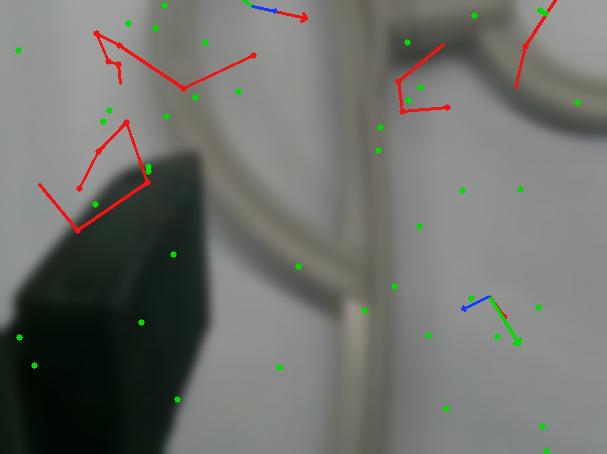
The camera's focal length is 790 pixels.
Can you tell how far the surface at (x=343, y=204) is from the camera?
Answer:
Maybe 7.0 inches.
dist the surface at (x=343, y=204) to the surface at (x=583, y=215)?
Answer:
It's about 2.1 inches.
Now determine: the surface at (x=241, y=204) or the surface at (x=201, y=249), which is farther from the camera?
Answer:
That's the surface at (x=241, y=204).
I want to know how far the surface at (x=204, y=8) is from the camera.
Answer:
Maybe 7.8 inches.
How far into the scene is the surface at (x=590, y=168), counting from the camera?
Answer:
Estimated at 6.8 inches.
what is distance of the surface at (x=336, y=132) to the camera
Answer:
Looks like 7.2 inches.
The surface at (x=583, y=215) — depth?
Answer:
6.7 inches from the camera.
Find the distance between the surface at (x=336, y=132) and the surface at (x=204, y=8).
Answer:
I get 1.9 inches.
